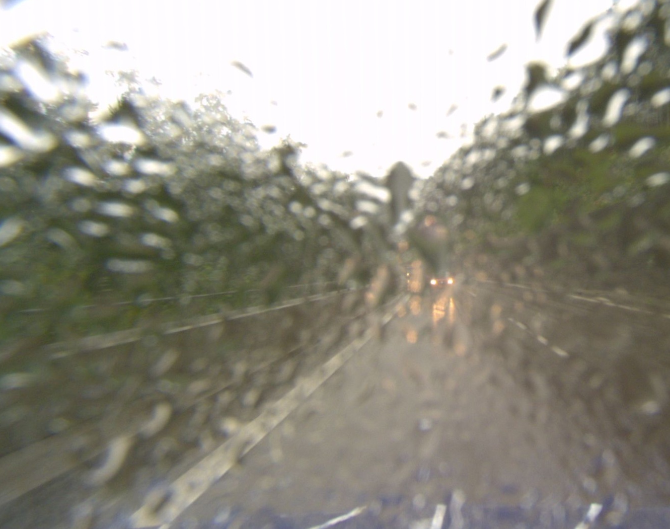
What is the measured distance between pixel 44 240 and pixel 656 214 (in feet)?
92.0

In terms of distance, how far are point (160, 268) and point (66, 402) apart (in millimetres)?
19371

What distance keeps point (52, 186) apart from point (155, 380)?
21993 millimetres

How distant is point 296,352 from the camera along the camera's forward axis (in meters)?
9.41

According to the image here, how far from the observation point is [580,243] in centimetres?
2481

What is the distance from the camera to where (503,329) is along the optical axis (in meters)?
11.7

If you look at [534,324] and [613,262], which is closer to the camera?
[534,324]

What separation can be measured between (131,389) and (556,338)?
830 cm

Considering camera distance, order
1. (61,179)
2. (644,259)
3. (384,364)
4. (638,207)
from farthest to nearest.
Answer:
(61,179)
(638,207)
(644,259)
(384,364)

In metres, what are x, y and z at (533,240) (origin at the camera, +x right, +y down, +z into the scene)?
(17.79, -2.13, 38.18)

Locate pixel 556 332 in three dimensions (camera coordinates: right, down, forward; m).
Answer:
(5.48, 1.70, 10.40)

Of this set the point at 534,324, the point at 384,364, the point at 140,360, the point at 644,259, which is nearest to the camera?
the point at 140,360

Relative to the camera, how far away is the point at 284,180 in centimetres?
5217

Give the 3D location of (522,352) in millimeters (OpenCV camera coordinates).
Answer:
(3763, 1753, 8536)

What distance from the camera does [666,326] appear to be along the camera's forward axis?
10.2 metres

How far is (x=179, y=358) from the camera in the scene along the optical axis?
22.0 ft

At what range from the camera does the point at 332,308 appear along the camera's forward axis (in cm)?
1499

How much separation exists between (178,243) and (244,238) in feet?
15.0

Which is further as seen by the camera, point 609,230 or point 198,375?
point 609,230

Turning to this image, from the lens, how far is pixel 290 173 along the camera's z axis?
5404cm

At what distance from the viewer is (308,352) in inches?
379

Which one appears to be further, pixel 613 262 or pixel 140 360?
pixel 613 262

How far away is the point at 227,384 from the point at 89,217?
2832cm
